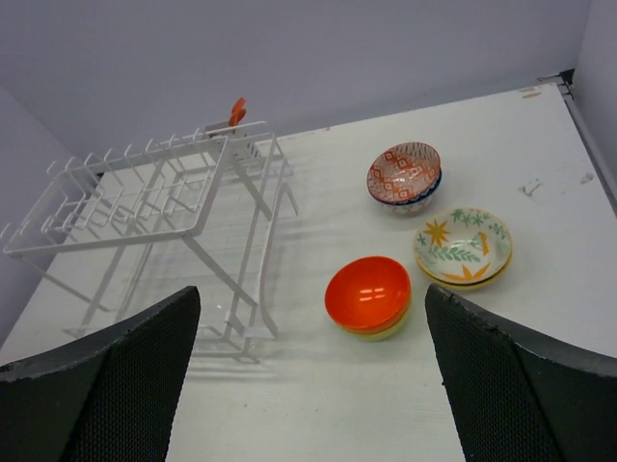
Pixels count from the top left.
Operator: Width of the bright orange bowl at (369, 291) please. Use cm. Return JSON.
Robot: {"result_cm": 11.1}
